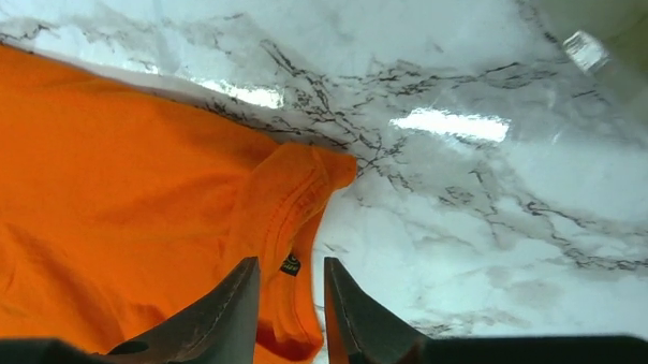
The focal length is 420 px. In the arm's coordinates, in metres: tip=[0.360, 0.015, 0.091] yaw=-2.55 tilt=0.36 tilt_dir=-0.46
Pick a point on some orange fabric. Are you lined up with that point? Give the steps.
Orange fabric: pixel (115, 199)
Where the gripper would land: (316, 190)
Error right in the image ≈ -0.118 m
Error up in the image ≈ -0.025 m
Image right, in the arm's axes = (cos(yaw), sin(yaw)) = (cos(-2.55), sin(-2.55)) = (-0.830, -0.558)
Image up, in the arm's axes = (-sin(yaw), cos(yaw)) = (0.558, -0.830)
Move = error right × image right + error up × image up = -0.118 × (-0.830, -0.558) + (-0.025) × (0.558, -0.830) = (0.084, 0.087) m
Target = tip + move = (0.360, 0.015) + (0.084, 0.087) = (0.444, 0.102) m
Distance to move = √(0.084² + 0.087²) = 0.121 m
Lined up (within 0.02 m)? 0.121 ≥ 0.02, so no
